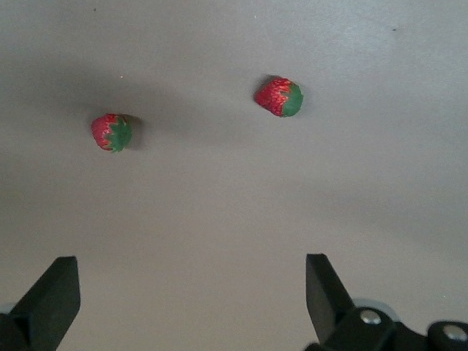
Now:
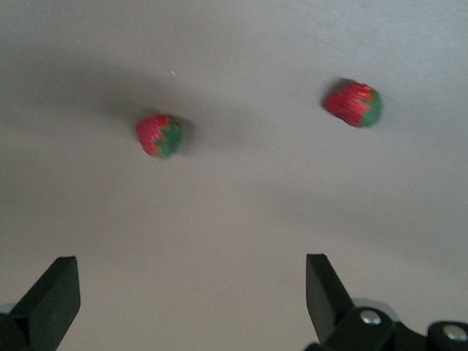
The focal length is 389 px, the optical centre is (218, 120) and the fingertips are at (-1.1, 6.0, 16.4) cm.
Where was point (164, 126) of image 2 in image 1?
[113, 123]
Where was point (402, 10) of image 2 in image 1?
[314, 13]
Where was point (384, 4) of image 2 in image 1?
[298, 9]
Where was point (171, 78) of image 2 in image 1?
[120, 81]
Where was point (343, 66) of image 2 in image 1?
[267, 63]
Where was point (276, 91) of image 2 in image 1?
[211, 88]
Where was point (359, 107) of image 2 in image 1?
[281, 99]
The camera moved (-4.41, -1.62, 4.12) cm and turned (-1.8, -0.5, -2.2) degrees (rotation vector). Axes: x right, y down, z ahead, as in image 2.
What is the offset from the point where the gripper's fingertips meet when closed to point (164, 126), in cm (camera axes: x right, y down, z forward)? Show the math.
Match in image 1: (113, 123)
Lens distortion: small
With the camera's turn undone = (113, 123) rotated by (1.8, 0.5, 2.2) degrees = (117, 107)
Shift in x = 117 - 164 = -47 px
Pixels from centre = 117 - 218 = -101 px
Depth = (focal length * move right - pixels from centre * move ahead) / shift = (389 * (-4.41) - (-101) * 4.12) / (-47) = (-1715.49 - (-416.12)) / (-47) = -1299.37 / (-47) = 27.6 cm
Right of the camera = (x - centre x) * depth / focal length = (164 - 218) * 27.6 / 389 = -3.8 cm
Down from the camera = (y - centre y) * depth / focal length = (126 - 120) * 27.6 / 389 = 0.4 cm
From the fingertips = (right, down, depth) - fingertips = (-3.8, 0.4, 27.6) - (-1.1, 6.0, 16.4) = (-2.7, -5.6, 11.2) cm
Would closing now pinch that exact spot? no
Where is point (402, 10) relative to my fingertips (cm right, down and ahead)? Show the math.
Match in image 1: (314, 13)
Lens distortion: small
With the camera's turn undone = (314, 13) rotated by (1.8, 0.5, 2.2) degrees = (323, 3)
Shift in x = 323 - 402 = -79 px
Pixels from centre = 323 - 218 = 105 px
Depth = (focal length * move right - pixels from centre * move ahead) / shift = (389 * (-4.41) - 105 * 4.12) / (-79) = (-1715.49 - 432.6) / (-79) = -2148.09 / (-79) = 27.2 cm
Right of the camera ≈ 13.0 cm
Down from the camera ≈ -7.8 cm
From the fingertips = (right, down, depth) - fingertips = (13.0, -7.8, 27.2) - (-1.1, 6.0, 16.4) = (14.1, -13.8, 10.8) cm
Would closing now pinch that exact spot? no
